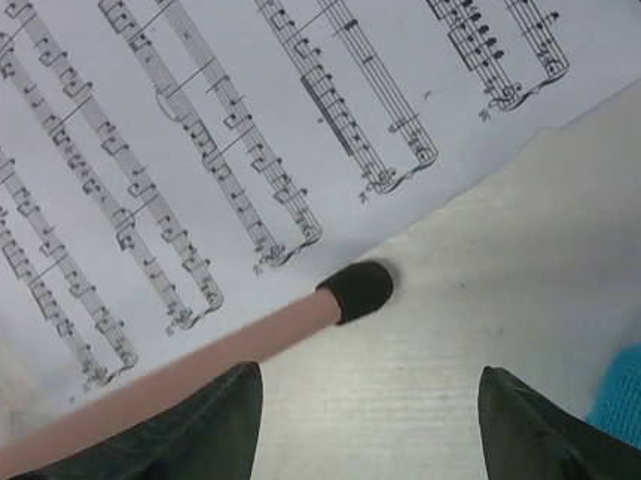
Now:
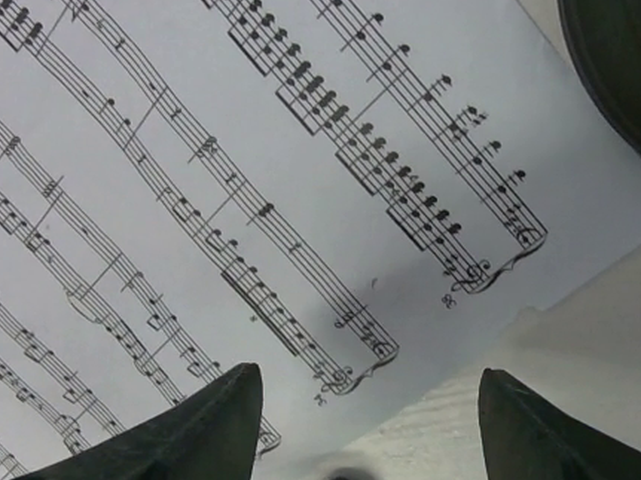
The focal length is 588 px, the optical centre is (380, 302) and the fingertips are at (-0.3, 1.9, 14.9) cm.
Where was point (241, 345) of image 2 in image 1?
[304, 143]
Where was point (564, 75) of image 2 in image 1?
out of view
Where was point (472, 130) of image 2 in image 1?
out of view
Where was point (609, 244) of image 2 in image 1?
[614, 78]
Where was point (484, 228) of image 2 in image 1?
[521, 56]
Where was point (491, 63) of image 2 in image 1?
out of view
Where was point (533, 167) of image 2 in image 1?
[565, 10]
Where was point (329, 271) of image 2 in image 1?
[392, 82]
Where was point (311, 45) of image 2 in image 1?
out of view
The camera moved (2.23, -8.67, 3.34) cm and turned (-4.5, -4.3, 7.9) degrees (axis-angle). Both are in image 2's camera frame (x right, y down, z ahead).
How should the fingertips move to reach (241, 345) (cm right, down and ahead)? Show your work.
Match in image 1: (304, 143)
Lens distortion: small
Corrected for the turn = (304, 143) rotated by (4.5, 4.3, -7.9) degrees = (323, 103)
Disparity in y = 103 - 345 = -242 px
Pixels from centre = 103 - 302 = -199 px
Depth = (focal length · move down - pixels from centre · move ahead) / disparity = (588 · (-8.67) - (-199) · 3.34) / (-242) = (-5097.96 - (-664.66)) / (-242) = -4433.3 / (-242) = 18.3 cm
Right of the camera = (x - centre x) · depth / focal length = (241 - 380) · 18.3 / 588 = -4.3 cm
Down from the camera = (y - centre y) · depth / focal length = (345 - 302) · 18.3 / 588 = 1.3 cm
Offset = (right, down, depth) - fingertips = (-4.3, 1.3, 18.3) - (-0.3, 1.9, 14.9) = (-4.0, -0.6, 3.4) cm
Between the fingers? no
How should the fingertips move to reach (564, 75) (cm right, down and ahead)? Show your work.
Match in image 1: out of view, so can't triangulate
Depth by eye ≈ 13.8 cm
Right of the camera = (x - centre x) · depth / focal length = (564 - 380) · 13.8 / 588 = 4.3 cm
Down from the camera = (y - centre y) · depth / focal length = (75 - 302) · 13.8 / 588 = -5.3 cm
Offset = (right, down, depth) - fingertips = (4.3, -5.3, 13.8) - (-0.3, 1.9, 14.9) = (4.6, -7.2, -1.1) cm
Between the fingers? no
